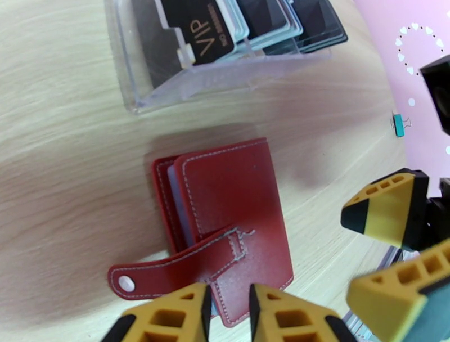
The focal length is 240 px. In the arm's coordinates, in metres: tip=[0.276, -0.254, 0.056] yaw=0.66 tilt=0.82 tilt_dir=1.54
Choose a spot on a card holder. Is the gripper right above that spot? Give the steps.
Card holder: pixel (231, 208)
Spot straight below the gripper: (199, 276)
Error right in the image ≈ 0.020 m
Error up in the image ≈ 0.036 m
Image right, in the arm's axes = (cos(yaw), sin(yaw)) = (cos(0.66), sin(0.66)) = (0.790, 0.613)
Image up, in the arm's axes = (-sin(yaw), cos(yaw)) = (-0.613, 0.790)
Move = error right · image right + error up · image up = 0.020 · (0.790, 0.613) + 0.036 · (-0.613, 0.790) = (-0.006, 0.041) m
Goal = tip + move = (0.276, -0.254) + (-0.006, 0.041) = (0.270, -0.213) m
Distance to move = √((-0.006)² + 0.041²) = 0.041 m
Lined up (within 0.02 m)? 0.041 ≥ 0.02, so no
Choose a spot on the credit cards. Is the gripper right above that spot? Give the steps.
Credit cards: pixel (247, 25)
Spot straight below the gripper: (199, 276)
Error right in the image ≈ 0.005 m
Error up in the image ≈ 0.127 m
Image right, in the arm's axes = (cos(yaw), sin(yaw)) = (cos(0.66), sin(0.66)) = (0.790, 0.613)
Image up, in the arm's axes = (-sin(yaw), cos(yaw)) = (-0.613, 0.790)
Move = error right · image right + error up · image up = 0.005 · (0.790, 0.613) + 0.127 · (-0.613, 0.790) = (-0.074, 0.103) m
Goal = tip + move = (0.276, -0.254) + (-0.074, 0.103) = (0.202, -0.151) m
Distance to move = √((-0.074)² + 0.103²) = 0.127 m
Lined up (within 0.02 m)? 0.127 ≥ 0.02, so no
